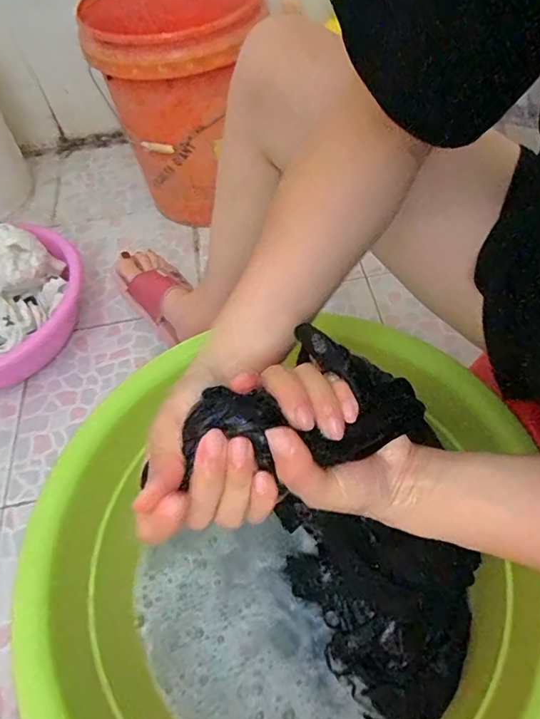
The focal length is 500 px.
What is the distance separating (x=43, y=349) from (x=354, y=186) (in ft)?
1.988

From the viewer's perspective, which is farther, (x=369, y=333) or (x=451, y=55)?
(x=369, y=333)

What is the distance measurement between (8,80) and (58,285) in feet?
1.611

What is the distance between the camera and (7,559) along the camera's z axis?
26.65 inches

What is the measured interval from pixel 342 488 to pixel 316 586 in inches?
11.91

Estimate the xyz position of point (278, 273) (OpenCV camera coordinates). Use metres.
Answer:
(0.007, -0.062, 0.350)

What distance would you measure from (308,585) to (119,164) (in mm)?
1001

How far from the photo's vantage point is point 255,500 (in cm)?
29.1

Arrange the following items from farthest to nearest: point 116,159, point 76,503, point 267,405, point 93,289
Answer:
point 116,159 > point 93,289 > point 76,503 > point 267,405

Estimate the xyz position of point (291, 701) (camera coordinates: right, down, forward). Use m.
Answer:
(0.023, 0.334, 0.511)

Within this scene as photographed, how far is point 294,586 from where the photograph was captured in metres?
0.561

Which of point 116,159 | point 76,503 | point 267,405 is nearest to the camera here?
point 267,405

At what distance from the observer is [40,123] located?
1113 mm

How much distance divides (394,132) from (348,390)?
0.184 m

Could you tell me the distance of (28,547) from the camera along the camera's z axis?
1.590 feet

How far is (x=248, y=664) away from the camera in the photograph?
533 millimetres

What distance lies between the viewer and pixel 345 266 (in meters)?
0.360

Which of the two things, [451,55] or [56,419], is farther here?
[56,419]

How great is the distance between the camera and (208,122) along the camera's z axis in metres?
0.824

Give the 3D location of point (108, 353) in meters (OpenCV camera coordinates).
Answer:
(-0.264, -0.012, 0.842)

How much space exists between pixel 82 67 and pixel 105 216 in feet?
1.158

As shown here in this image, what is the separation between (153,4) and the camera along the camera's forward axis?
0.862 metres

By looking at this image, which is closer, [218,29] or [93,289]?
[218,29]
